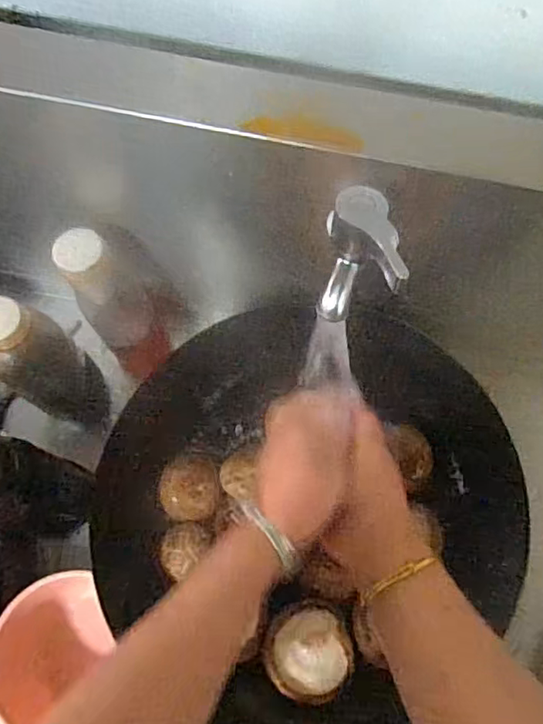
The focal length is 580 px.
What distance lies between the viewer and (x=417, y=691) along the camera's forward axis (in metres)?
0.340

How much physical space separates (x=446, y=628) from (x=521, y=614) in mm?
284

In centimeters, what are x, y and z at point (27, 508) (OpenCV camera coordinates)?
(-20.9, 12.6, 52.2)

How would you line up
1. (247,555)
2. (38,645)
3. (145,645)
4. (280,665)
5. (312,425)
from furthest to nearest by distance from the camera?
1. (38,645)
2. (280,665)
3. (312,425)
4. (247,555)
5. (145,645)

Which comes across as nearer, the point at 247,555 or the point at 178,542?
the point at 247,555

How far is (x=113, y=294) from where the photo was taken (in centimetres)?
54.0

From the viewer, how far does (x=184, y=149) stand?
1.662 feet

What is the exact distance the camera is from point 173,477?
51.1cm

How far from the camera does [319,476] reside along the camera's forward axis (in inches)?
15.28

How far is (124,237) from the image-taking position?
20.25 inches

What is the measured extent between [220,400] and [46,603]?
22.6cm

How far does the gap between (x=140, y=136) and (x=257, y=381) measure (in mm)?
229

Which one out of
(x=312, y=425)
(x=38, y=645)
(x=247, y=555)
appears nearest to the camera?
(x=247, y=555)

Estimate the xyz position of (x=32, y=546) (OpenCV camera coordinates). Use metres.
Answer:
(-0.206, 0.160, 0.524)

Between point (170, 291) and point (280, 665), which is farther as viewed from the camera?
point (170, 291)

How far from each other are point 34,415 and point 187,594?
1.138 feet

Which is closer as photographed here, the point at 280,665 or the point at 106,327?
the point at 280,665

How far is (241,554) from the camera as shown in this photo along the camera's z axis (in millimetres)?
354

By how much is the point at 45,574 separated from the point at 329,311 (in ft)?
1.183

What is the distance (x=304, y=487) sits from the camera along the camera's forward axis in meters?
0.382

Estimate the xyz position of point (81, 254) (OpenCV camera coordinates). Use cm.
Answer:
(-14.1, -8.1, 44.8)

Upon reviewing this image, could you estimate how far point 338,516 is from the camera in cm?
39.4

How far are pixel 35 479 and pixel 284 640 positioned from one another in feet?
0.831
